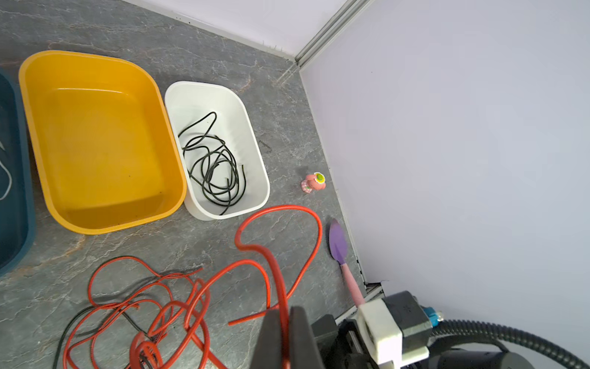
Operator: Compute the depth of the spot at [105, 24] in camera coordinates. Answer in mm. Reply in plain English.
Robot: The spot at [105, 24] has a depth from the camera of 438 mm.
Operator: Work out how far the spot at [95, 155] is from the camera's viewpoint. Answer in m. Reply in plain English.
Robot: From where the picture was taken, the spot at [95, 155] is about 0.362 m away.
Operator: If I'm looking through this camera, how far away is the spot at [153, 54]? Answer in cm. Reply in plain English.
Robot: The range from the camera to the spot at [153, 54] is 48.6 cm.
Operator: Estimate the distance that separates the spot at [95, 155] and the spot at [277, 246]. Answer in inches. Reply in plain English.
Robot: The vector from the spot at [95, 155] to the spot at [277, 246] has a length of 14.4 in.
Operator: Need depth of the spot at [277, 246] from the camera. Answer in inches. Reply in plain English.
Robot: The z-distance from the camera to the spot at [277, 246] is 21.6 in.
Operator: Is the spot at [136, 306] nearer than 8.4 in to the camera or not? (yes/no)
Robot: no
